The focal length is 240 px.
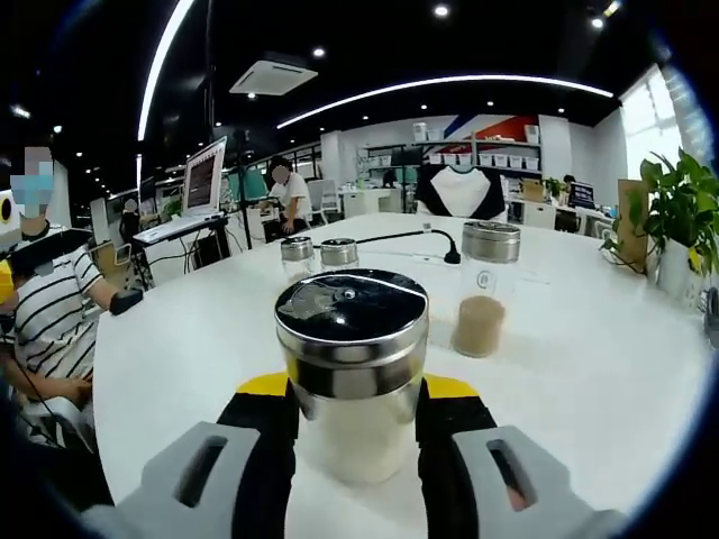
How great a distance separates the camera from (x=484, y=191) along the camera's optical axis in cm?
103.6

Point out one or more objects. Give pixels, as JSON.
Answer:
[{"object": "white table", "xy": [595, 371]}, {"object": "glass seasoning bottle", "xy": [352, 376]}, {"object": "seated person", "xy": [51, 303]}]

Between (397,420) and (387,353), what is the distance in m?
0.04

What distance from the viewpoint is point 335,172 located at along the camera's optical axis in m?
5.94

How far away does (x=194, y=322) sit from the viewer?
0.926 feet

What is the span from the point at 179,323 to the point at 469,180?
1.29 metres

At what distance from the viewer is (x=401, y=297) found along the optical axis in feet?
0.26

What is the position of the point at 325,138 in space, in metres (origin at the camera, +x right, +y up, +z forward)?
(-0.880, 3.543, 5.721)

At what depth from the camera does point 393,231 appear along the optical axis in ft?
2.40

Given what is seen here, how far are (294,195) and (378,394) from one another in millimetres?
2318

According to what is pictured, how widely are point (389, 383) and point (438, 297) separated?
27.4 centimetres

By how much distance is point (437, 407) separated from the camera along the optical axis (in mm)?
71

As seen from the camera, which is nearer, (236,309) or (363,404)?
(363,404)

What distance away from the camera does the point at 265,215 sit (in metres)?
2.23

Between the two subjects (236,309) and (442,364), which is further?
(236,309)

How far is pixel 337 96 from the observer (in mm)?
3589

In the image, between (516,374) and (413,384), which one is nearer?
(413,384)

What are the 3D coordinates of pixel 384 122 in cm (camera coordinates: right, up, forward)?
(68.6, 367.8, 513.8)
